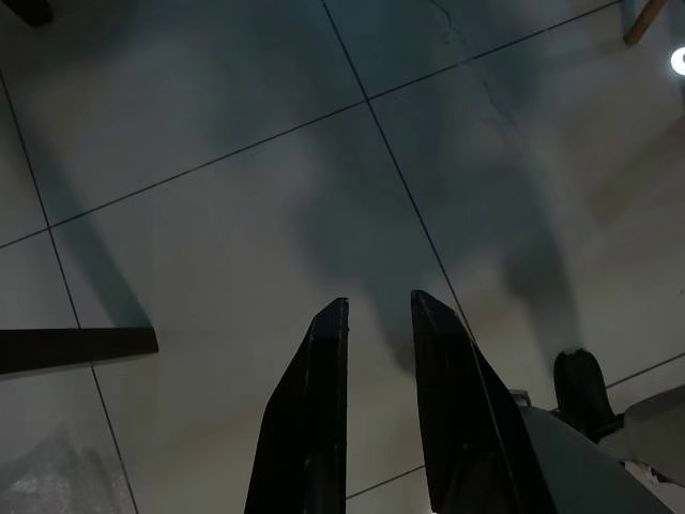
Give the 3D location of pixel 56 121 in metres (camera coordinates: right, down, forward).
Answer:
(-0.535, -0.245, 0.799)

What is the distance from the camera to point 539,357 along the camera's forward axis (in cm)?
66.6

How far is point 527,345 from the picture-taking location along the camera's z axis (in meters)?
0.67

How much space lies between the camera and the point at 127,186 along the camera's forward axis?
75.4 centimetres

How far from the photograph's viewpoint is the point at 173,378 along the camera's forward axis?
691 millimetres

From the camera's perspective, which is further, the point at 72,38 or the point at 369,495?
the point at 72,38

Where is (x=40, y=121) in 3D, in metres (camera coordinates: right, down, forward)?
(-0.565, -0.246, 0.799)

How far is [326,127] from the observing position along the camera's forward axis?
74.6cm

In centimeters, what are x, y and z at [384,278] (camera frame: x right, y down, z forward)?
(6.5, 4.0, 69.8)

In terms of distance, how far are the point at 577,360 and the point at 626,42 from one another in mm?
552

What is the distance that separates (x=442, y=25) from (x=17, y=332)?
0.78 metres

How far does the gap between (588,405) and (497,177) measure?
0.38m

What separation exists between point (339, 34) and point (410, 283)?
1.507 ft

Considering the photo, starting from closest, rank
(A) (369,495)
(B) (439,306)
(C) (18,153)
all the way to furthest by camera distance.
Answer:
1. (B) (439,306)
2. (A) (369,495)
3. (C) (18,153)

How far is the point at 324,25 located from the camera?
2.542ft

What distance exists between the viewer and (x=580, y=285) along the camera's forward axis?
67.8 cm

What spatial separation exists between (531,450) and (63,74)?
1.02 meters

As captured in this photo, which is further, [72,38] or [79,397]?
[72,38]

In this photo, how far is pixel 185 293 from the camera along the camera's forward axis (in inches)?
28.00

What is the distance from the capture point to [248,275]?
71.4cm

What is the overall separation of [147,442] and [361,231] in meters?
0.48

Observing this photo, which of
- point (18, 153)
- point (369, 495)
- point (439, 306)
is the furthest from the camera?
point (18, 153)
